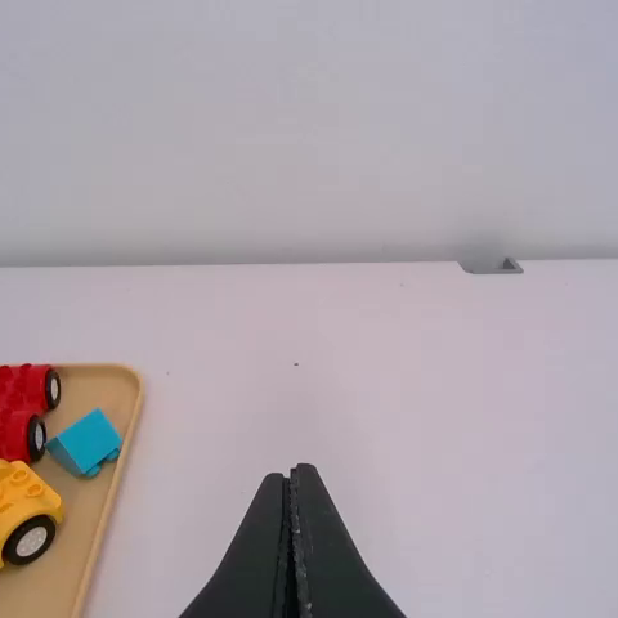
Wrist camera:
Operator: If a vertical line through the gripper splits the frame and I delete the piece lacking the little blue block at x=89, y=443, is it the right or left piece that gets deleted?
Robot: Right
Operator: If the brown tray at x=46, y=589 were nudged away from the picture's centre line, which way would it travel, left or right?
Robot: Left
